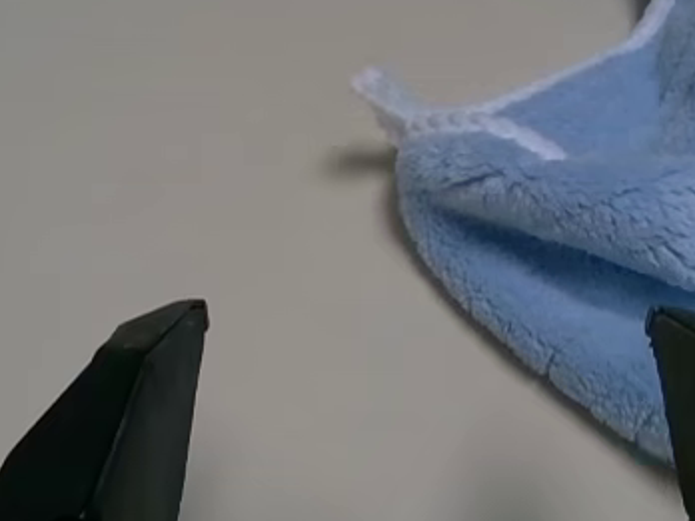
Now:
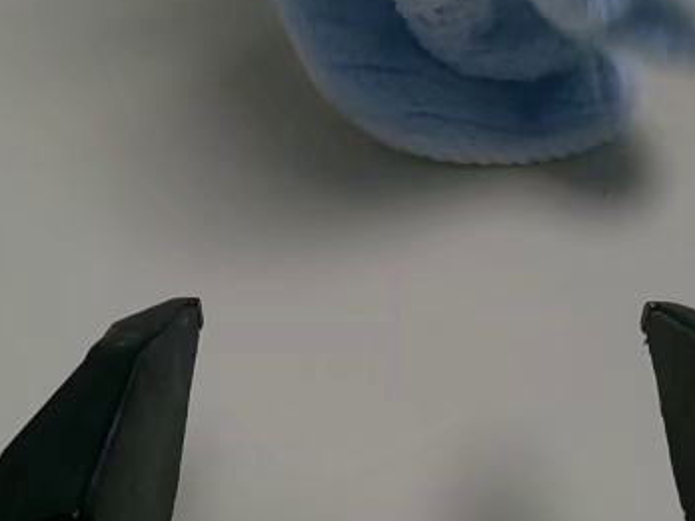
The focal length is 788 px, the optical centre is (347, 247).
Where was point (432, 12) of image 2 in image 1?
moved
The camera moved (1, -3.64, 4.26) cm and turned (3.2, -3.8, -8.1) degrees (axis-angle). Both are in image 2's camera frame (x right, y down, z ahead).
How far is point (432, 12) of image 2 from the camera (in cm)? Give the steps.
Same point in image 1: it moved, so can't triangulate
Depth by eye: about 23.3 cm
